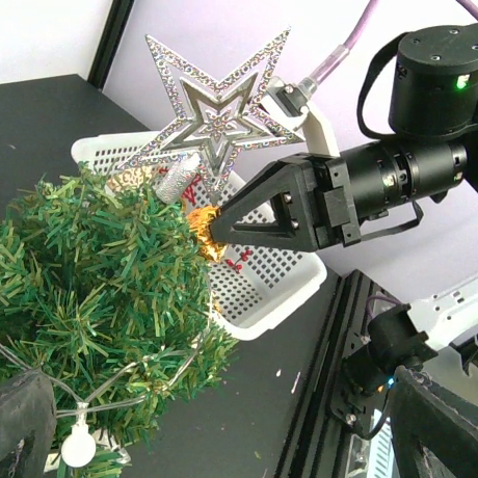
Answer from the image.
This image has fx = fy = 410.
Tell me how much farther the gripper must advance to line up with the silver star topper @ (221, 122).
~11.9 cm
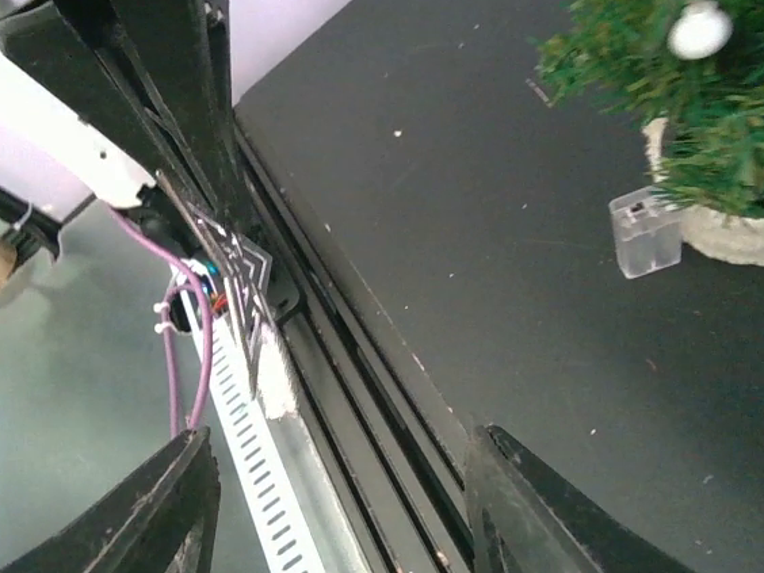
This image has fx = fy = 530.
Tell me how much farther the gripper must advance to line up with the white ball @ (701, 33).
~11.6 cm
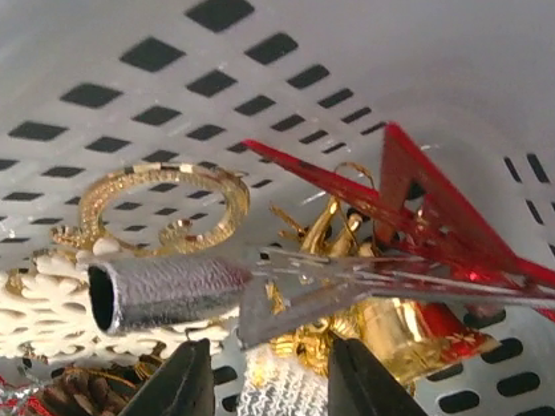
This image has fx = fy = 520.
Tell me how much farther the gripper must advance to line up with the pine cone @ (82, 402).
~3.5 cm
